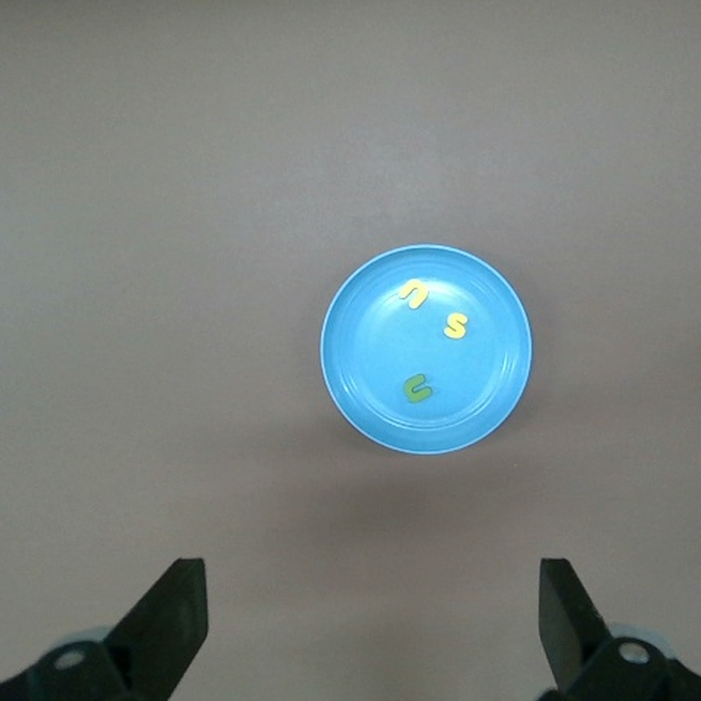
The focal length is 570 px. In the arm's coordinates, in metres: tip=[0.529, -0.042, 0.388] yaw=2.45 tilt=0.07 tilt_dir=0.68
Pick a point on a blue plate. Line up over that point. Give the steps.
Blue plate: pixel (427, 339)
Going straight down, the gripper lands at: (405, 360)
Offset right in the image ~ 0.022 m
Offset up in the image ~ 0.019 m
Image right, in the arm's axes = (cos(yaw), sin(yaw)) = (cos(2.45), sin(2.45)) = (-0.770, 0.638)
Image up, in the arm's axes = (-sin(yaw), cos(yaw)) = (-0.638, -0.770)
Move = offset right * image right + offset up * image up = 0.022 * (-0.770, 0.638) + 0.019 * (-0.638, -0.770) = (-0.029, -0.001) m
New position = tip + move = (0.529, -0.042) + (-0.029, -0.001) = (0.500, -0.043) m
Length of the move = sqrt((-0.029)**2 + (-0.001)**2) = 0.029 m
Already lined up (within 0.02 m)? 0.029 >= 0.02, so no
